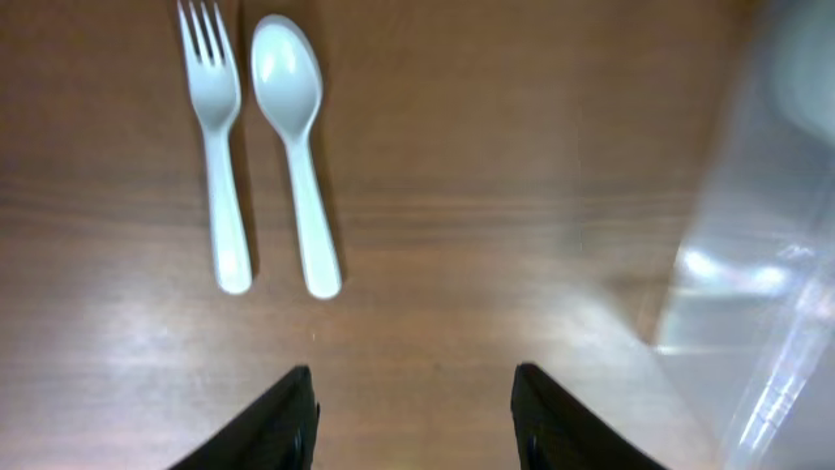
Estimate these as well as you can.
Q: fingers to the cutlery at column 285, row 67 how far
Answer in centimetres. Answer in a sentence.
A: The gap between the jaw tips and the cutlery at column 285, row 67 is about 17.9 centimetres.
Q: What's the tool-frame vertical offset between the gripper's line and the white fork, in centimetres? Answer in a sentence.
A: To line the gripper up with the white fork in its own frame, it must move 5.5 centimetres up.
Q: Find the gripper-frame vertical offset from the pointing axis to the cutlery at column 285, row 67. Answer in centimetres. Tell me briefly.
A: It's 5.5 centimetres up in the gripper's frame.
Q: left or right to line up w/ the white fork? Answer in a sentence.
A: Relative to the end effector, the white fork falls on the left.
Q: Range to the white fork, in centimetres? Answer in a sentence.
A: The distance from the camera to the white fork is 21.1 centimetres.
